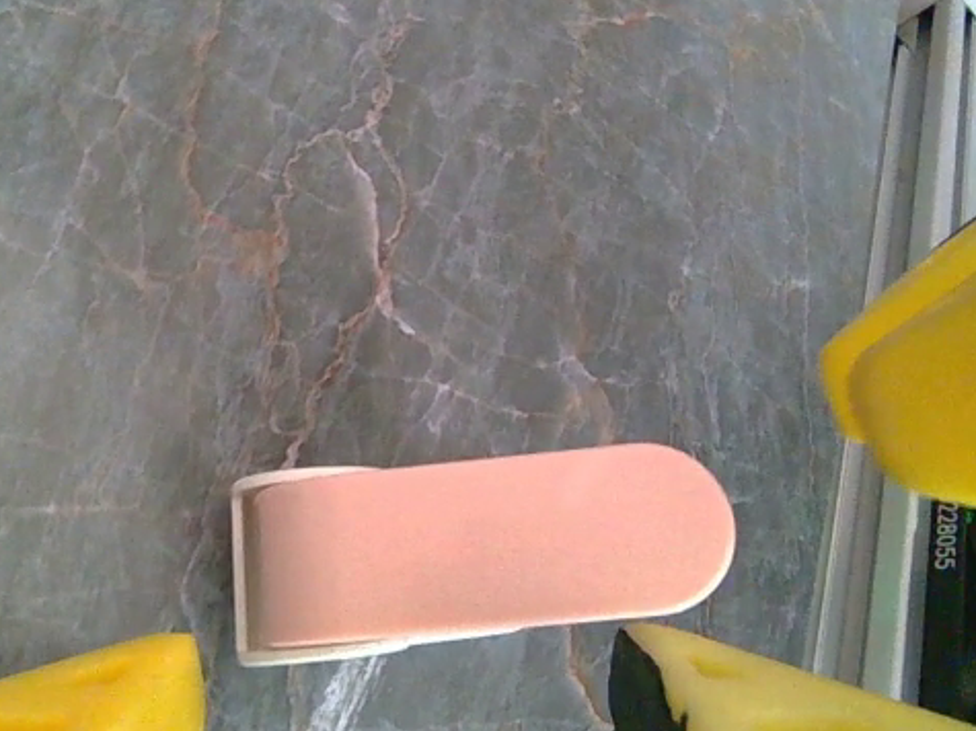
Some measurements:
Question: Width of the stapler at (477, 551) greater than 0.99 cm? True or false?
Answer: true

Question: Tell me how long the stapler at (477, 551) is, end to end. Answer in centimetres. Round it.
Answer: about 7 cm

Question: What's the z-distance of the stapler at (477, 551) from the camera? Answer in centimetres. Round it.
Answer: about 11 cm

